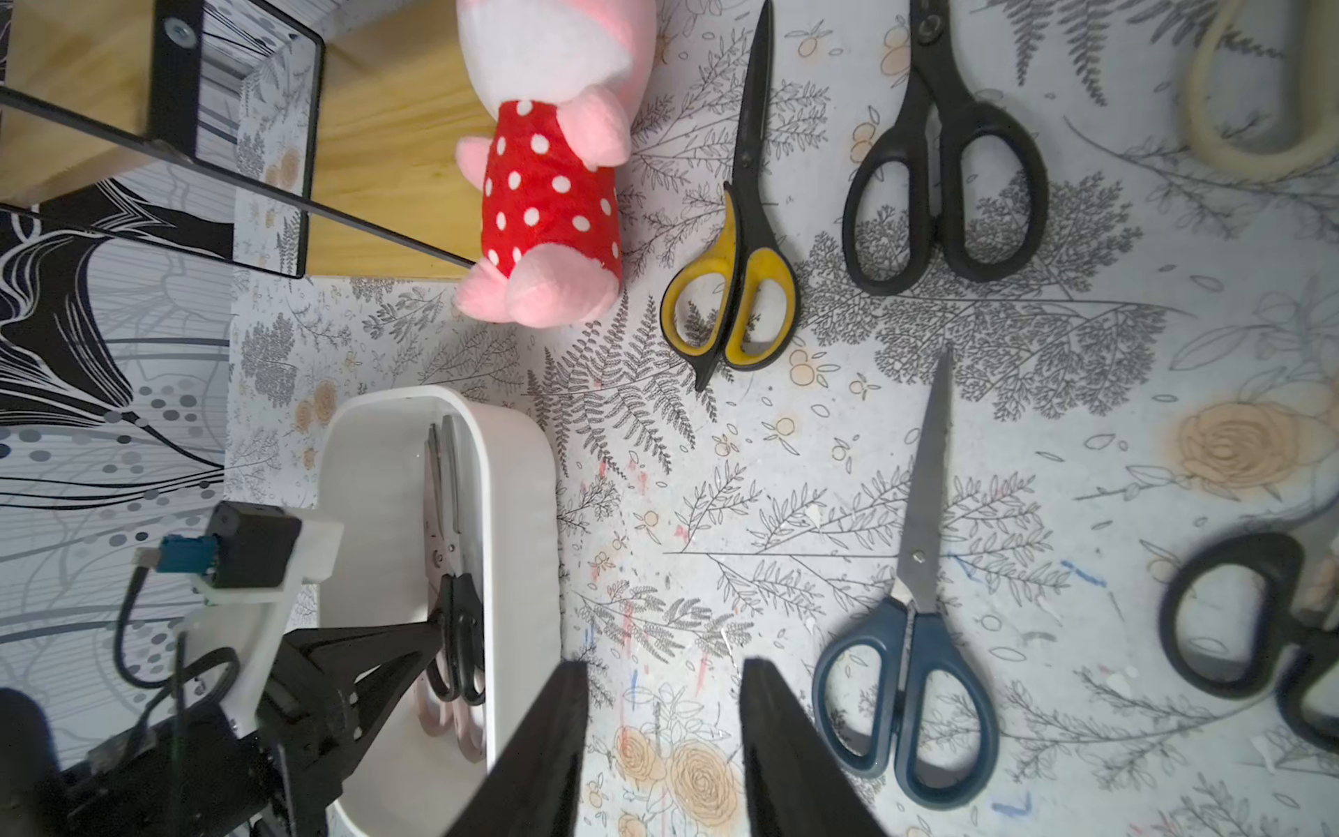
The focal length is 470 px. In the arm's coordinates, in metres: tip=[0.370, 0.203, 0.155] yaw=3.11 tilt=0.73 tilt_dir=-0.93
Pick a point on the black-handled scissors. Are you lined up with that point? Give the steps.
Black-handled scissors: pixel (969, 120)
Going straight down, the gripper lands at: (815, 561)
Offset right in the picture: about 0.066 m
Offset up in the picture: about 0.169 m
Picture right, in the arm's axes = (cos(yaw), sin(yaw)) = (cos(3.11), sin(3.11)) = (-1.000, 0.032)
Picture up, in the arm's axes = (-sin(yaw), cos(yaw)) = (-0.032, -1.000)
Move = offset right * picture right + offset up * picture up = 0.066 * (-1.000, 0.032) + 0.169 * (-0.032, -1.000) = (-0.071, -0.167) m
Goal = tip + move = (0.370, 0.203) + (-0.071, -0.167) = (0.299, 0.036) m
Length of the move = sqrt((-0.071)^2 + (-0.167)^2) = 0.181 m
Lined up (within 0.02 m)? 0.181 >= 0.02, so no
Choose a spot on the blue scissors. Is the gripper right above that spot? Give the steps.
Blue scissors: pixel (881, 632)
Going straight down, the gripper lands at: (815, 561)
Offset right in the picture: about 0.028 m
Offset up in the picture: about -0.023 m
Picture right, in the arm's axes = (cos(yaw), sin(yaw)) = (cos(3.11), sin(3.11)) = (-1.000, 0.032)
Picture up, in the arm's axes = (-sin(yaw), cos(yaw)) = (-0.032, -1.000)
Move = offset right * picture right + offset up * picture up = 0.028 * (-1.000, 0.032) + (-0.023) * (-0.032, -1.000) = (-0.027, 0.024) m
Goal = tip + move = (0.370, 0.203) + (-0.027, 0.024) = (0.343, 0.227) m
Length of the move = sqrt((-0.027)^2 + 0.024^2) = 0.036 m
Lined up (within 0.02 m)? 0.036 >= 0.02, so no
